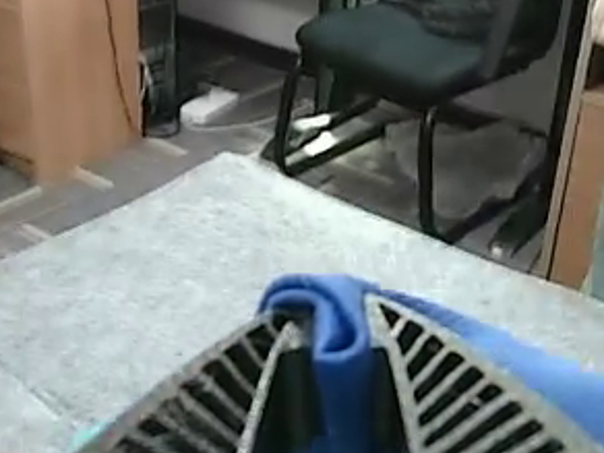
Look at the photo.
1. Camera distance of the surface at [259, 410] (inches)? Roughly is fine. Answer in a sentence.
Measured from the camera, the surface at [259, 410] is 4 inches away.
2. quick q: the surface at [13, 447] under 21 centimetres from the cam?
no
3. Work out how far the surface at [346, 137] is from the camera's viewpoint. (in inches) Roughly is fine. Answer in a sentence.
The surface at [346, 137] lies at roughly 97 inches from the camera.
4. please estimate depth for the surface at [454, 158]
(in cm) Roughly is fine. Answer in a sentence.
The surface at [454, 158] is at a depth of 236 centimetres.
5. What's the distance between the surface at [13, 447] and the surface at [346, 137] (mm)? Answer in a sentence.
The surface at [13, 447] and the surface at [346, 137] are 1979 millimetres apart.
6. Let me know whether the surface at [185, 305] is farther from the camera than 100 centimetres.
no
